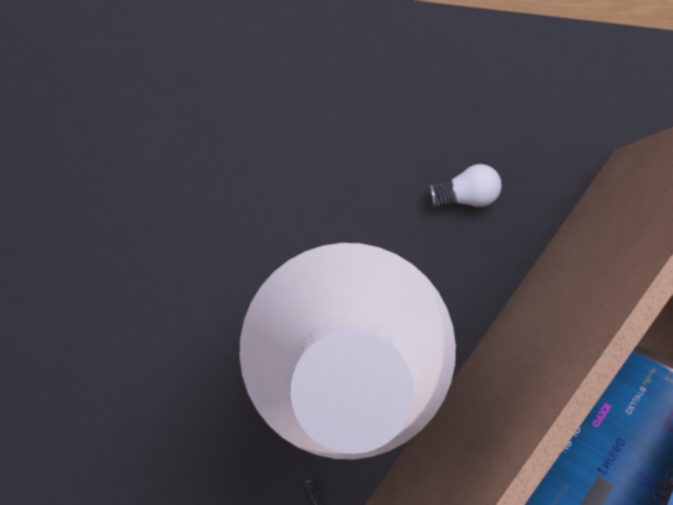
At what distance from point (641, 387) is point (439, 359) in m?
0.15

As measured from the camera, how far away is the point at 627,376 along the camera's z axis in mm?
466

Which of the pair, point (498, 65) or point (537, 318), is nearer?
point (537, 318)

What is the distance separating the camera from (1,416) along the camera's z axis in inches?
21.87

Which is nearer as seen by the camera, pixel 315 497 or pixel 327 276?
pixel 327 276

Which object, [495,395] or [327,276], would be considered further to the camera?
[495,395]

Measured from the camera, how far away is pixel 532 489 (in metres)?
0.34

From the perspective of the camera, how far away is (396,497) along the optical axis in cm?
49.1

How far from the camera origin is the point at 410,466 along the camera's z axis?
1.670ft

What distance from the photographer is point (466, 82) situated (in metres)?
0.56

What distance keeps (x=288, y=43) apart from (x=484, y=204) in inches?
5.28

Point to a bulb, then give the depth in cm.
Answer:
[468, 188], 53.7 cm

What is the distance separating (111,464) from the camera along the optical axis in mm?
555

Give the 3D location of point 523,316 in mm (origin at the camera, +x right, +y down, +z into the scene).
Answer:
(88, 30, 493)

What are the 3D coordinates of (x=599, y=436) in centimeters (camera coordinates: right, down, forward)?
(11.5, 8.0, 45.9)

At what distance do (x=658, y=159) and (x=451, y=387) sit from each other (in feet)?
0.55

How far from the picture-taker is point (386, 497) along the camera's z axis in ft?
1.68

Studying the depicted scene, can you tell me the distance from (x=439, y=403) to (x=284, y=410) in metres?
0.06
